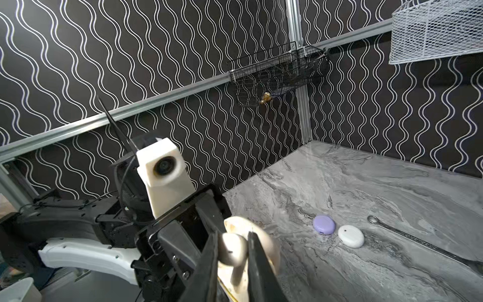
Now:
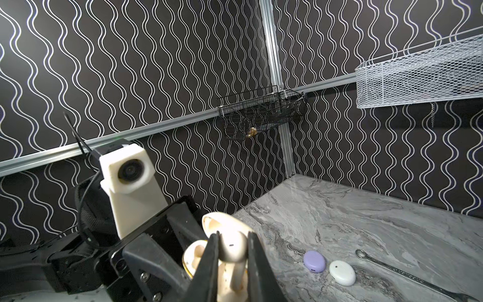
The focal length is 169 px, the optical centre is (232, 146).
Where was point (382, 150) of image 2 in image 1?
[414, 113]
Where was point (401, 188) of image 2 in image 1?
[430, 155]
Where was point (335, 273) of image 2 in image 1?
[343, 236]
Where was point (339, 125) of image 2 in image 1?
[365, 85]
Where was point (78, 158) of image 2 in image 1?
[99, 130]
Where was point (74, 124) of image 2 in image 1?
[90, 97]
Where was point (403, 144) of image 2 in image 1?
[441, 105]
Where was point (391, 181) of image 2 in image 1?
[419, 146]
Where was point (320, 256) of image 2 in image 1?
[330, 221]
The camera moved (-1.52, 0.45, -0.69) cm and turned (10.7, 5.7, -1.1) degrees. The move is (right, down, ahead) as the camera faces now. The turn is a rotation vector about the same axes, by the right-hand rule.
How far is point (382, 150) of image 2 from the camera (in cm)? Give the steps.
Same point in image 1: (414, 113)
Lens distortion: small
With the camera's turn undone = (414, 113) rotated by (-10.7, -5.7, 1.1) degrees = (379, 149)
Parallax in x = 379 − 382 = -3 px, too small to triangulate
Depth by eye ≈ 58.6 cm
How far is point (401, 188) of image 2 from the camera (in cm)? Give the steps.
Same point in image 1: (430, 155)
Lens distortion: small
With the camera's turn undone = (430, 155) rotated by (-10.7, -5.7, 1.1) degrees = (398, 188)
Parallax in x = 398 − 401 = -3 px, too small to triangulate
Depth by eye ≈ 56.9 cm
